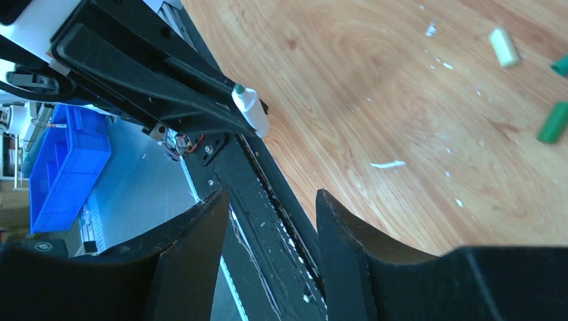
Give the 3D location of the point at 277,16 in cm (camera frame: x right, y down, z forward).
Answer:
(-1.0, -20.6, 41.7)

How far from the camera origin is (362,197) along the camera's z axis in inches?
12.11

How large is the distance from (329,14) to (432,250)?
0.288 m

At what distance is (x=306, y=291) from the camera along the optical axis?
337mm

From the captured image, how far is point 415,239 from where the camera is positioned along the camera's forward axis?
0.271 meters

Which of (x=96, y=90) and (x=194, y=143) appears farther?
(x=194, y=143)

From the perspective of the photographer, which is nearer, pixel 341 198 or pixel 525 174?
pixel 525 174

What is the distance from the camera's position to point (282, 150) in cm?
38.3

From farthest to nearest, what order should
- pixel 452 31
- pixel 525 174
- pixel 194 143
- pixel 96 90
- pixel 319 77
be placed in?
pixel 194 143, pixel 319 77, pixel 452 31, pixel 525 174, pixel 96 90

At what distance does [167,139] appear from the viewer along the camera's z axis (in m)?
0.553

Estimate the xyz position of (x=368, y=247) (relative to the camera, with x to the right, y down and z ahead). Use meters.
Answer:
(0.022, 0.023, 0.077)

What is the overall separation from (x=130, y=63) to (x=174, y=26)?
0.486 meters

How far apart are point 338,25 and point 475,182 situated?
8.97 inches

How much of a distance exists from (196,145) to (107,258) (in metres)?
0.443

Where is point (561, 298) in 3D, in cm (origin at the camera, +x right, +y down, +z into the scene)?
(2.9, 1.4, 3.1)

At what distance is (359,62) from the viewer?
32.8 cm

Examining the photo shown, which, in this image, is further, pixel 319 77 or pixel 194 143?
pixel 194 143

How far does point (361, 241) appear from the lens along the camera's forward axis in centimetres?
8.1

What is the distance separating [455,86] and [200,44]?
0.435 meters

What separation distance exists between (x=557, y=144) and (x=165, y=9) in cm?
68.9

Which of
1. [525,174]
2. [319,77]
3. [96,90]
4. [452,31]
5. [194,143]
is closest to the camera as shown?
[96,90]

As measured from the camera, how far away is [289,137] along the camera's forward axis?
377 mm

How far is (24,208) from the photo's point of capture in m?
3.152
